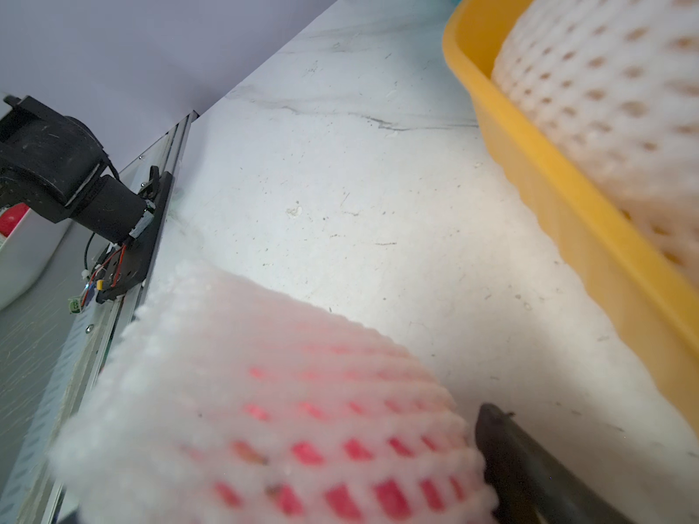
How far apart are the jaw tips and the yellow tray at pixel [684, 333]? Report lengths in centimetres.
8.3
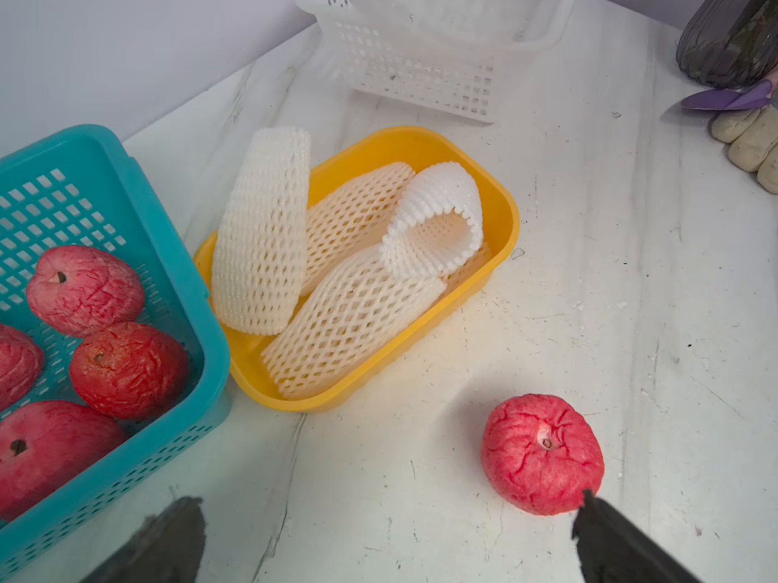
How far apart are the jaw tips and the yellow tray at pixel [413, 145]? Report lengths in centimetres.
31.5
